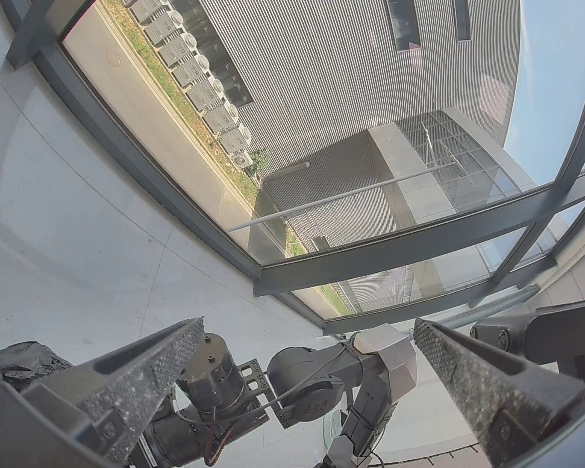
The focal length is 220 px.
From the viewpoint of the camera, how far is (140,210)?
25.24 inches

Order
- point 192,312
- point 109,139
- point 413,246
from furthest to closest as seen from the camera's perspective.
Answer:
point 413,246
point 192,312
point 109,139

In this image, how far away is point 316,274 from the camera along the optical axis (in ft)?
3.775

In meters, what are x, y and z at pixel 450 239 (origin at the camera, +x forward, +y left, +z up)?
(0.998, -0.817, -0.039)

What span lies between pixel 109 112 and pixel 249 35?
46.1 centimetres

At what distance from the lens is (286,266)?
3.956 feet

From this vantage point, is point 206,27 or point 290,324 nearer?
point 206,27

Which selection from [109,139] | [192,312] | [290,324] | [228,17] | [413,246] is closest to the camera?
[228,17]

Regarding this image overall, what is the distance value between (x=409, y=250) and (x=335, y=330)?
1.372 meters

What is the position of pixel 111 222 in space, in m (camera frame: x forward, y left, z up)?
(0.537, 0.525, 0.025)

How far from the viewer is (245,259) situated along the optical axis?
1086mm

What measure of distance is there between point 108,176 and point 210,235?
44.0 cm

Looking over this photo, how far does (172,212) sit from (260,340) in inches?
31.63

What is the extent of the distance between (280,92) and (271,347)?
1.260 metres

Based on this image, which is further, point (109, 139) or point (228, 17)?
point (109, 139)

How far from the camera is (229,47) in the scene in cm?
42.5

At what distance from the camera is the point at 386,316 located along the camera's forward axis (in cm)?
191.4

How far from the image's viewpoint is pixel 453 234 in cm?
99.8

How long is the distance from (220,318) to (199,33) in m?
0.992

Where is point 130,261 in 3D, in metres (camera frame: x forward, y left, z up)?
(0.580, 0.485, -0.090)

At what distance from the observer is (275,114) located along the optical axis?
591 mm

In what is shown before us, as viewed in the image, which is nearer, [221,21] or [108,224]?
[221,21]

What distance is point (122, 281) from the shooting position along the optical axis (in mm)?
545
